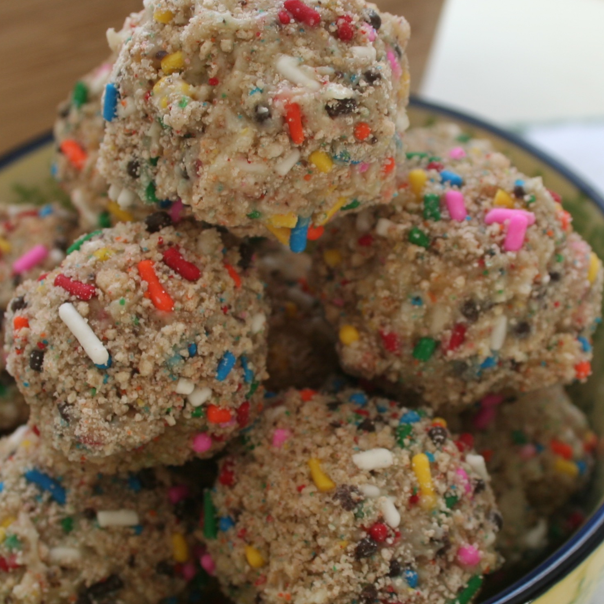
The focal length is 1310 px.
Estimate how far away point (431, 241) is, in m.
0.219
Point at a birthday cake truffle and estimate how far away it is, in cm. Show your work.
Pixel: (254, 96)
Opposite edges: (87, 113), (409, 79)
Size in pixels = √((409 − 87)² + (113 − 79)²) = 324 px
Real size ≈ 4.9 cm
Distance from the camera = focal length × real size / size in pixels = 1310 × 4.9 / 324 = 19.8 cm
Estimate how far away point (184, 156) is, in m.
0.198
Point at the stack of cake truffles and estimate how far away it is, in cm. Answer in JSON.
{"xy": [259, 335], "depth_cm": 21.6}
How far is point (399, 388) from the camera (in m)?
0.230
